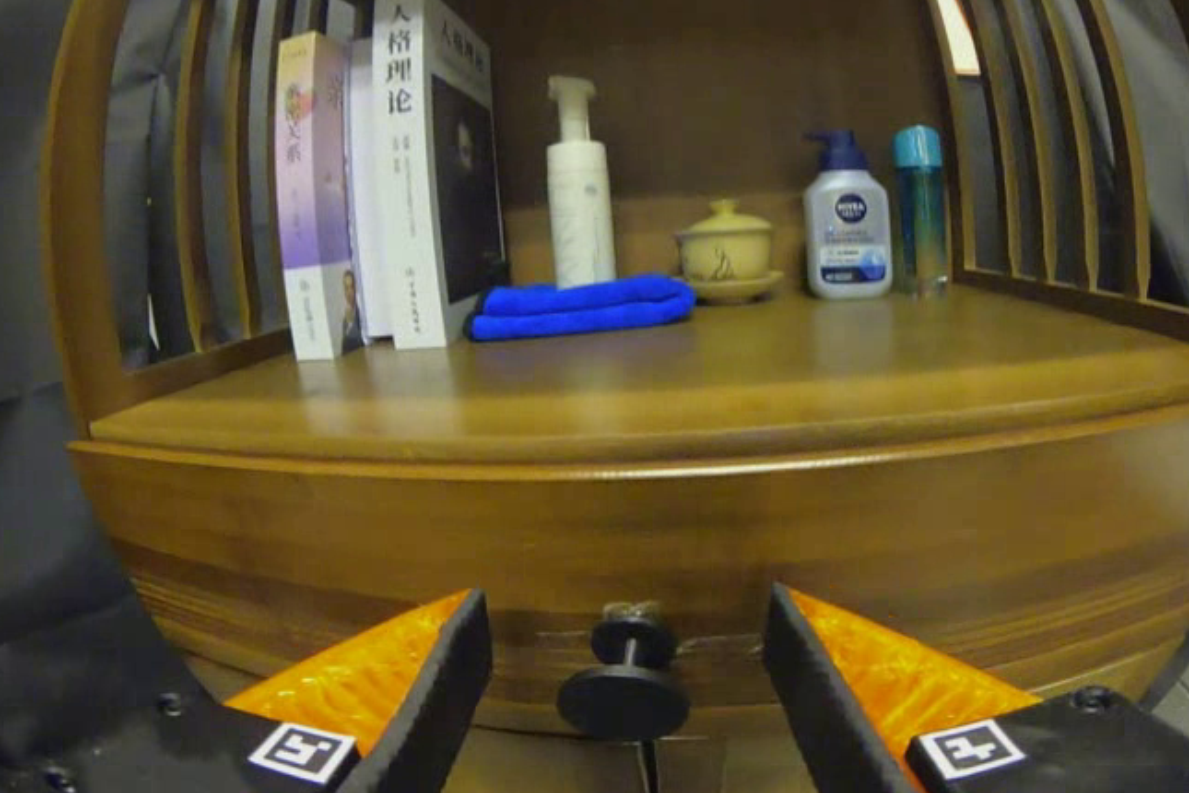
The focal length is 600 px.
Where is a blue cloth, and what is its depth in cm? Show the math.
Position in the image: (635, 303)
Opposite edges: (476, 316), (693, 297)
Size in the image = √((693 - 476)² + (316 - 297)²) = 218 px
True size ≈ 12.7 cm
Depth = focal length · true size / size in the image = 600 · 12.7 / 218 = 35.0 cm
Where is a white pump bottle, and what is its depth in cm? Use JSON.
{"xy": [577, 155], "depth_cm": 38.6}
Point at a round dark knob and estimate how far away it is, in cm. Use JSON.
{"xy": [618, 699], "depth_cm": 12.5}
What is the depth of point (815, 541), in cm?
15.4
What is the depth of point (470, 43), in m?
0.390
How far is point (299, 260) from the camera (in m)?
0.311
